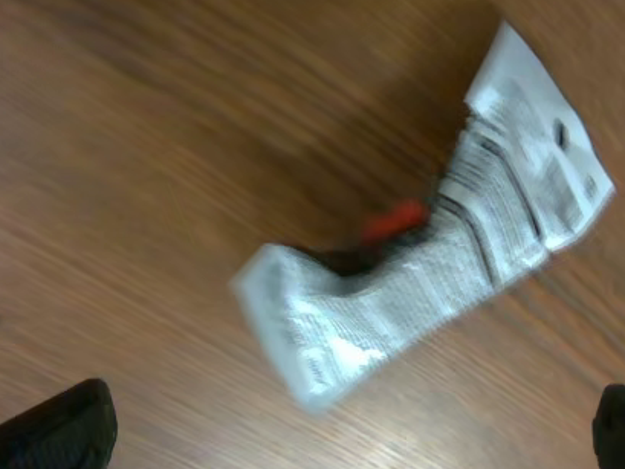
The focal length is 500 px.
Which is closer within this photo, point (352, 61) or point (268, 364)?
point (352, 61)

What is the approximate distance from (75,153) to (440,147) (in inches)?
4.79

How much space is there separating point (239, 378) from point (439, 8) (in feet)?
0.490

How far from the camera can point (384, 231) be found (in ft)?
0.590

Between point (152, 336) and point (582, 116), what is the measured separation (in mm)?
178

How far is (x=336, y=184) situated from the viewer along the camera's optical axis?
174 millimetres

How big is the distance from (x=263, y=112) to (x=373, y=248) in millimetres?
62

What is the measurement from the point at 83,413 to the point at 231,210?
9.3cm

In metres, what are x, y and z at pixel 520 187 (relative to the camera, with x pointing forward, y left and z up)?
(0.150, -0.065, 0.015)

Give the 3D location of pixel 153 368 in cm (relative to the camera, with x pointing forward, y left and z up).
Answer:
(18.2, 5.6, -4.8)

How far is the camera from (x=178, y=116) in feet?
0.535

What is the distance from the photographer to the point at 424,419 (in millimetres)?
200

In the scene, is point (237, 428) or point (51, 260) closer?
point (51, 260)

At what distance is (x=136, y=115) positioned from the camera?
16.1 cm

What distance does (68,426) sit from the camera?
8.4 cm

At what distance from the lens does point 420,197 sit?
0.586 ft

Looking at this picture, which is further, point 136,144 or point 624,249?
point 624,249

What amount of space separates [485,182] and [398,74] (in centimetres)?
5.1

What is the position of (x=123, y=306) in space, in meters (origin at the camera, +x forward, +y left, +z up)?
(0.175, 0.064, -0.024)

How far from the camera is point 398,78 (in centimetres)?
16.8

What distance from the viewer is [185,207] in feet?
0.557
